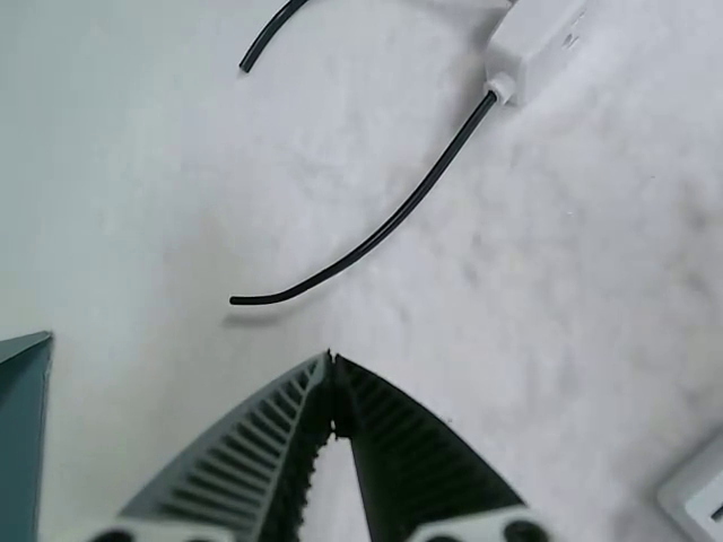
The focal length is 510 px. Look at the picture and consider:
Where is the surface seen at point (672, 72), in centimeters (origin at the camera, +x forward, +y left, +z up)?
(16.8, -10.5, 6.3)

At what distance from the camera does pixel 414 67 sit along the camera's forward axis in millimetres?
192

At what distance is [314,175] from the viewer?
188 millimetres

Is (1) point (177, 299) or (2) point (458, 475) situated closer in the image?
(2) point (458, 475)

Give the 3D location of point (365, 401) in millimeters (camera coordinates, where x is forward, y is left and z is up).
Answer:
(109, -3, -29)

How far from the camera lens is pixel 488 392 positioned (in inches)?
6.09

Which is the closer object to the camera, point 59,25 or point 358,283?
point 358,283

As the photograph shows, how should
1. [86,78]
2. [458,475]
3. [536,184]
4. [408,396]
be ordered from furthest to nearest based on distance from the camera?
1. [86,78]
2. [536,184]
3. [408,396]
4. [458,475]

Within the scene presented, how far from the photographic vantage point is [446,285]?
0.166 meters

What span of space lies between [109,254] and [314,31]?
120 mm

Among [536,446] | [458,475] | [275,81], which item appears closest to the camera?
[458,475]

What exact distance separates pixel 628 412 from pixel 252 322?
0.390 feet

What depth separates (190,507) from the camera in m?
0.079

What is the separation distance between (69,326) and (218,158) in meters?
0.085

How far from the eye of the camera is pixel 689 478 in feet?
0.451

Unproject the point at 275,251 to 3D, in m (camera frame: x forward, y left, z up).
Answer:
(0.183, 0.027, 0.005)

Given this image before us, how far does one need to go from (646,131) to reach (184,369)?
6.77 inches

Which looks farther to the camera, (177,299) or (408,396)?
(177,299)

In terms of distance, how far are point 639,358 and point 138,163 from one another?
0.191 meters

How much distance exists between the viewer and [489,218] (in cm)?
16.9

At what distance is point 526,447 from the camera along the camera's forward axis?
0.149 metres

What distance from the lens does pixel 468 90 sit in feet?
0.604

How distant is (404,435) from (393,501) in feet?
0.054
